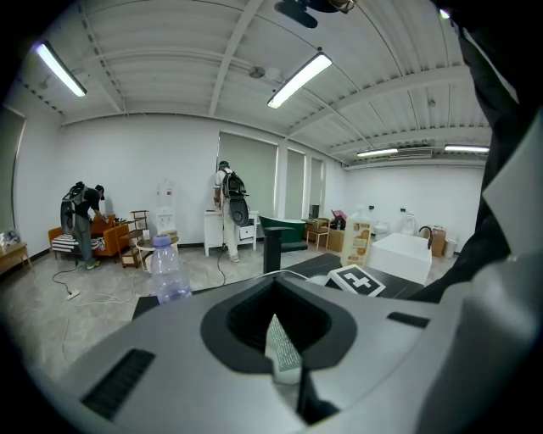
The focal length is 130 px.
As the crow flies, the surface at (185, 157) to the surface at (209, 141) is 60 centimeters.
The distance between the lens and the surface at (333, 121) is 234 centimeters.
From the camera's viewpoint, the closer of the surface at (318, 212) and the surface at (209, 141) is the surface at (209, 141).
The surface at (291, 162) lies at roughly 343 centimeters from the camera.
